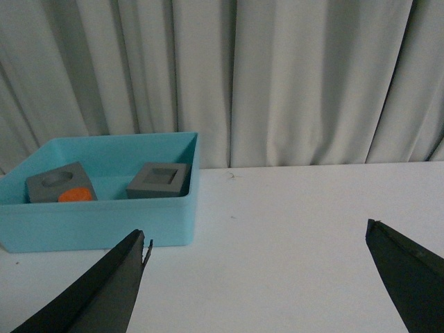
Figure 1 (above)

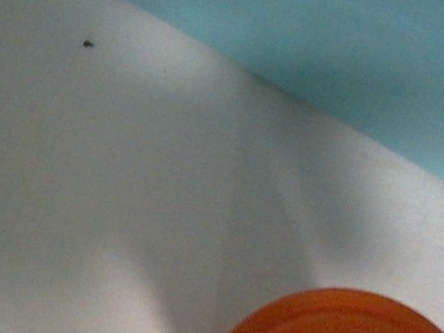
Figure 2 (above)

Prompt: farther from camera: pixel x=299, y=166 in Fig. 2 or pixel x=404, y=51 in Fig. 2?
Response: pixel x=299, y=166 in Fig. 2

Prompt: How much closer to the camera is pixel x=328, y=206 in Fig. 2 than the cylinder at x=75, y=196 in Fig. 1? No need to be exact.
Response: 0.27 m

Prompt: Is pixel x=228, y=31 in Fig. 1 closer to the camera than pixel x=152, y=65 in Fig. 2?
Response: nope

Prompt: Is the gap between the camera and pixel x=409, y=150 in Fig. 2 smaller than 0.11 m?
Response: nope

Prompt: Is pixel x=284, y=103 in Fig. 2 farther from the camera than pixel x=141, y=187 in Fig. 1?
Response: nope

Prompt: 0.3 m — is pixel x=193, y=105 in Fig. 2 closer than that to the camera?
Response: yep

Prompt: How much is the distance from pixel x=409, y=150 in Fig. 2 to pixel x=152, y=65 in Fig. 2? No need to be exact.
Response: 0.09 m

